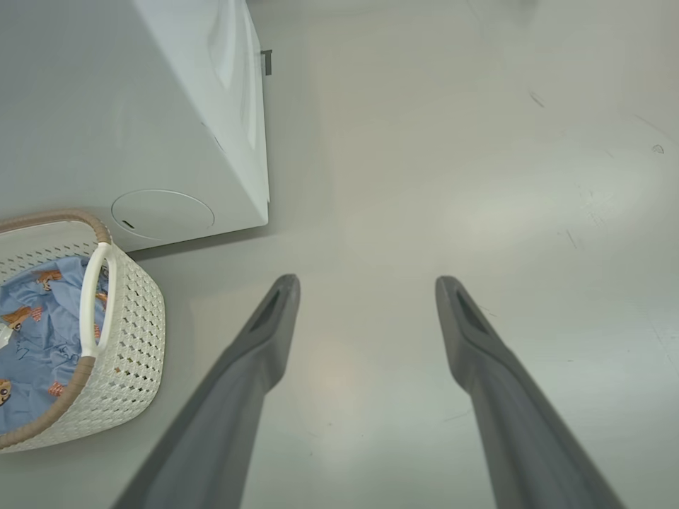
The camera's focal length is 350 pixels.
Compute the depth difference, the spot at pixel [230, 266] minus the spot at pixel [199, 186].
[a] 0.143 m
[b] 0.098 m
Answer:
b
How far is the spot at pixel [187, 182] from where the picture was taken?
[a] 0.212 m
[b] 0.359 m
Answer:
b
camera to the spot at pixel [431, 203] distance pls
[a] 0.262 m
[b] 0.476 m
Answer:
b
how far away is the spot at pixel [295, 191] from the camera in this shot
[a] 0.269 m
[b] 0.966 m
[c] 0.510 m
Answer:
c
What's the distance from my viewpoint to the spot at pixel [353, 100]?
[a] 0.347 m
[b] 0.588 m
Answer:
b
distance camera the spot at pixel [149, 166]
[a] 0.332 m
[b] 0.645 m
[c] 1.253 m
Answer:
a
